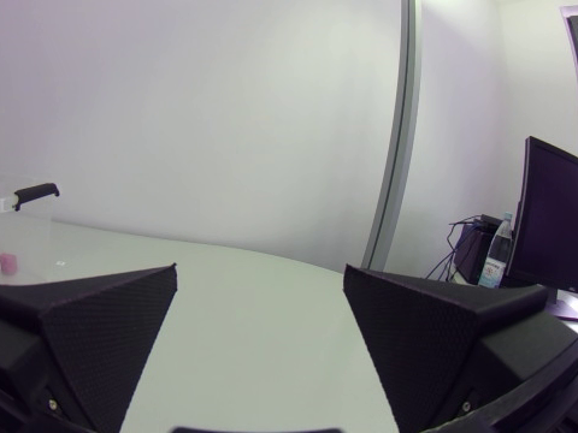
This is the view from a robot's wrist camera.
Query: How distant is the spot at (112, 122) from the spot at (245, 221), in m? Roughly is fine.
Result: About 0.50 m.
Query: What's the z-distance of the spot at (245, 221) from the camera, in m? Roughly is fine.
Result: About 0.83 m from the camera.
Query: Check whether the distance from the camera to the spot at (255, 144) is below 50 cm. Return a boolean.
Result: False
